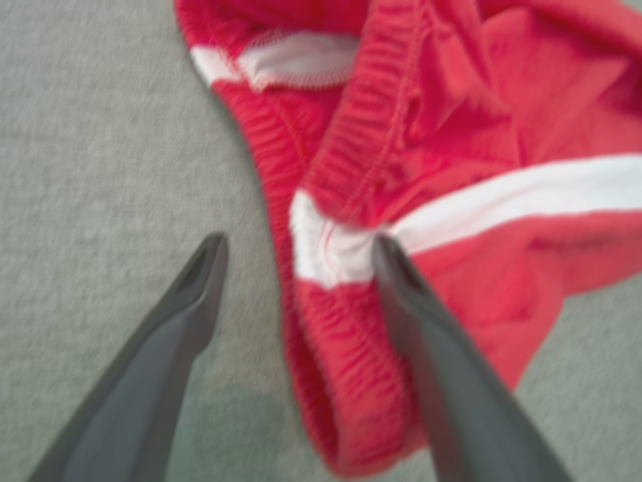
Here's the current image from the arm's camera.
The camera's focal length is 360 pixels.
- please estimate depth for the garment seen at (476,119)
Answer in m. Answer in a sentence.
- Seen from the camera, the garment seen at (476,119) lies at a depth of 0.122 m.
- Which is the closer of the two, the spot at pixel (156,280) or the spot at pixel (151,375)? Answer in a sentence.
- Comparing how far the spot at pixel (156,280) and the spot at pixel (151,375) are from the camera, the nearer is the spot at pixel (151,375).
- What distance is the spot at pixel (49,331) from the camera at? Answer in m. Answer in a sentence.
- The estimated depth of the spot at pixel (49,331) from the camera is 0.092 m.
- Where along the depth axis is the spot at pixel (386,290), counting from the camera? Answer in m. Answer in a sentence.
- The scene depth at the spot at pixel (386,290) is 0.092 m.
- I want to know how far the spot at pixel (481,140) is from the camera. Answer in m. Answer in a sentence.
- The scene depth at the spot at pixel (481,140) is 0.128 m.
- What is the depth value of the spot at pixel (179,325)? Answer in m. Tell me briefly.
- The spot at pixel (179,325) sits 0.073 m from the camera.
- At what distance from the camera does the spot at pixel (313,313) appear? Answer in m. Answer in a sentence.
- Looking through the camera, the spot at pixel (313,313) is about 0.093 m away.
